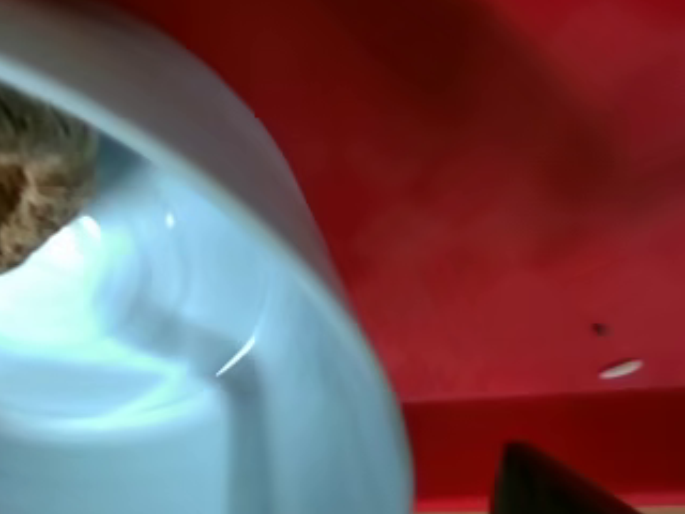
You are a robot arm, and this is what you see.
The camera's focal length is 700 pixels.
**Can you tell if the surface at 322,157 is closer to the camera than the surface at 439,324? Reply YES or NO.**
YES.

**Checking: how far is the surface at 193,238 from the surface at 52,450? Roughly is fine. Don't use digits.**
Six centimetres.

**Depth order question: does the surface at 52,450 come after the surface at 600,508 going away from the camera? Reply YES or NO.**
YES.

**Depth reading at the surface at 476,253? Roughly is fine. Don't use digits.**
Twelve centimetres.

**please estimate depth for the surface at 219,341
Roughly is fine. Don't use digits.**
Twelve centimetres.

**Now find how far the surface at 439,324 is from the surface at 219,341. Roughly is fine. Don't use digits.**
Four centimetres.

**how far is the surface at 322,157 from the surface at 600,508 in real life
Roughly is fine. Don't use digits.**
Six centimetres.

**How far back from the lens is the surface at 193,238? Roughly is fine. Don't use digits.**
Eleven centimetres.

